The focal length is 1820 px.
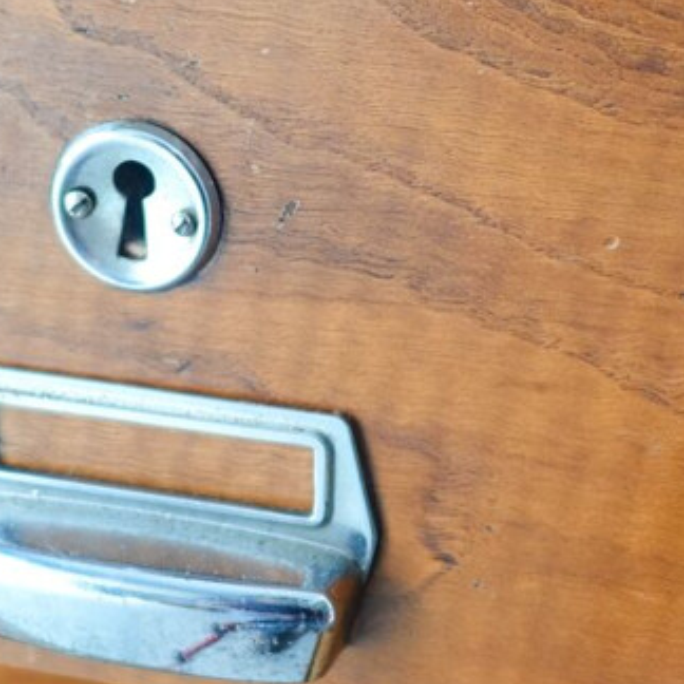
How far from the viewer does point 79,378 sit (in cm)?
34

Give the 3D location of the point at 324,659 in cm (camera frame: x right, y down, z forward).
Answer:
(0, 6, 34)

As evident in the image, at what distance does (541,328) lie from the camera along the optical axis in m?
0.31

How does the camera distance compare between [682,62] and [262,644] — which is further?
[262,644]

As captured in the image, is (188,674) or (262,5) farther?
(188,674)

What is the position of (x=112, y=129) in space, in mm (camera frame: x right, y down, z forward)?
(-39, -36, 306)

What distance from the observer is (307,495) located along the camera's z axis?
0.34 metres

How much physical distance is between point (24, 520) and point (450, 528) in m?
0.08

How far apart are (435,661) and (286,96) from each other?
12 cm

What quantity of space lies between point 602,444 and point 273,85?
84 millimetres

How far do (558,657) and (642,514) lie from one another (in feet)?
0.12

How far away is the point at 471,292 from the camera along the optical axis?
0.31 metres

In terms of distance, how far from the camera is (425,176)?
0.30 m

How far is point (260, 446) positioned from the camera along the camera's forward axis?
0.34m

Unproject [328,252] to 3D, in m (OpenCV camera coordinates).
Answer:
(0.00, -0.02, 0.31)

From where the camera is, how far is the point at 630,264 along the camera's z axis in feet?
0.99

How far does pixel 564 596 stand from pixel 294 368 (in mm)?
65

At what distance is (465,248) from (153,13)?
2.6 inches

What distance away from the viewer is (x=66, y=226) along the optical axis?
0.32 meters

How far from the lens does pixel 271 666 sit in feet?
1.12
